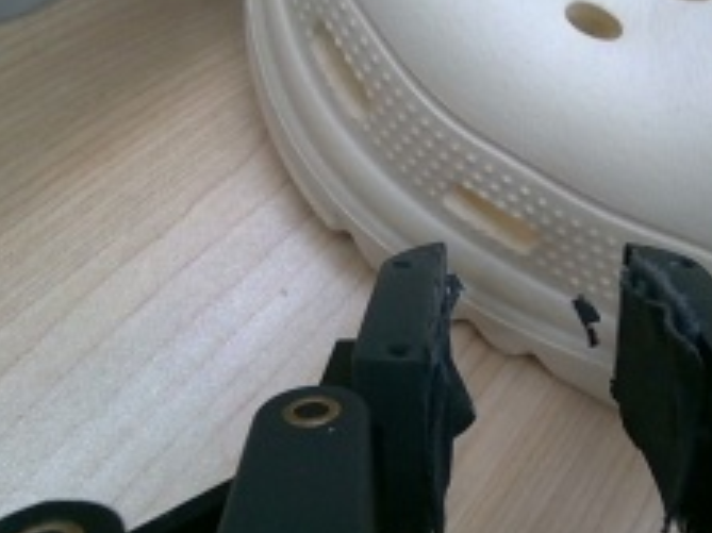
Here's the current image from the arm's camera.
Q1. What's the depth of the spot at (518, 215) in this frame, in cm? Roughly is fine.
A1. 10 centimetres.

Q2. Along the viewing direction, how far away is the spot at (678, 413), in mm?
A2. 76 millimetres.

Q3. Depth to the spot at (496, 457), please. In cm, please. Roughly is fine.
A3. 14 centimetres.

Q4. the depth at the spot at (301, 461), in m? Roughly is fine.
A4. 0.07 metres.

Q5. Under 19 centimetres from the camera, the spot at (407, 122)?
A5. Yes.

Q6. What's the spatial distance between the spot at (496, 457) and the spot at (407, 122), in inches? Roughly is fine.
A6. 3 inches.

